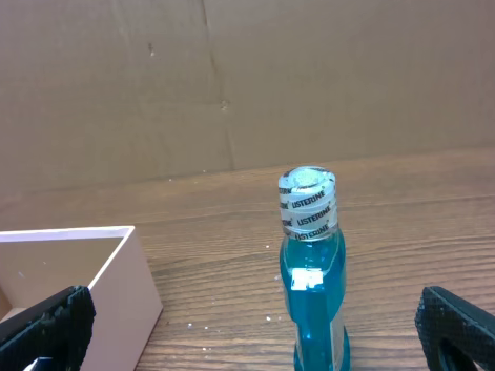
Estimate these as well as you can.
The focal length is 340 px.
1. Robot self-check: advance 10 centimetres in gripper direction; still short of the bottle? (Y/N)
N
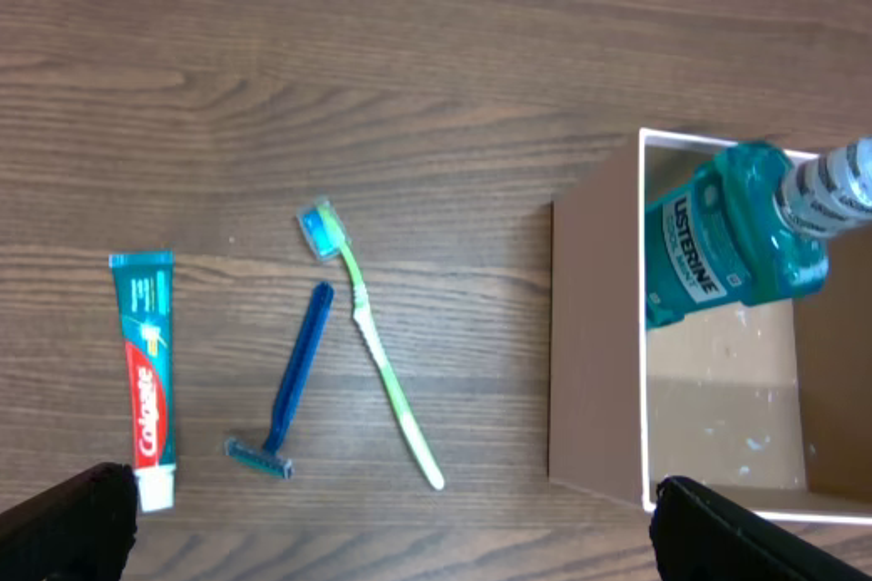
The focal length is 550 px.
2. Robot self-check: advance 20 centimetres in gripper direction; still short of the green toothbrush? (Y/N)
Y
